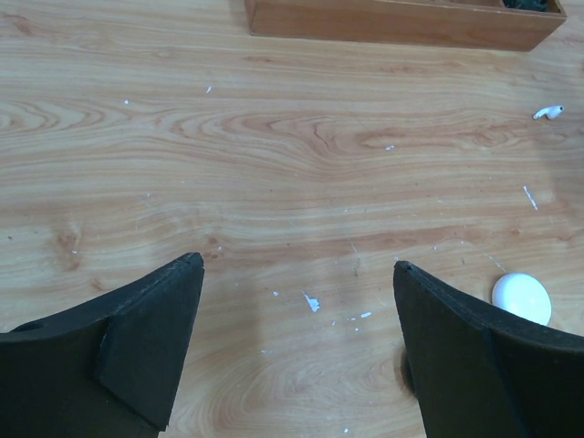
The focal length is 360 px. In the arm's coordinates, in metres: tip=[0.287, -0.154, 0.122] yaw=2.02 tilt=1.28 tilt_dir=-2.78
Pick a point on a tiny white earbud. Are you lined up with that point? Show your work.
Tiny white earbud: at (552, 111)
Where the gripper would land if lowered straight down: (255, 307)
Offset right in the image ~ 0.315 m
Offset up in the image ~ 0.229 m
Image right, in the arm's axes = (cos(yaw), sin(yaw)) = (cos(2.02), sin(2.02)) = (-0.434, 0.901)
Image up, in the arm's axes = (-sin(yaw), cos(yaw)) = (-0.901, -0.434)
Move = offset right * image right + offset up * image up = 0.315 * (-0.434, 0.901) + 0.229 * (-0.901, -0.434) = (-0.343, 0.184) m
Goal = tip + move = (0.287, -0.154) + (-0.343, 0.184) = (-0.056, 0.030) m
Length of the move = sqrt((-0.343)**2 + 0.184**2) = 0.389 m
Lined up (within 0.02 m)? 0.389 >= 0.02, so no
